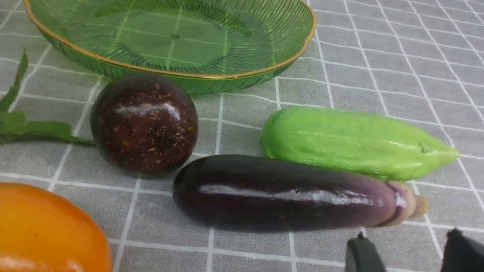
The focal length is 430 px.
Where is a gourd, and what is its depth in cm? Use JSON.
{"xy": [351, 142], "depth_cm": 27.2}
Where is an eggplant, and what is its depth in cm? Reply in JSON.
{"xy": [280, 194], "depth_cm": 24.0}
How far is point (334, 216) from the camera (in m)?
0.25
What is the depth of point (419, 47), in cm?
47.7
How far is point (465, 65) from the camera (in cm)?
46.3
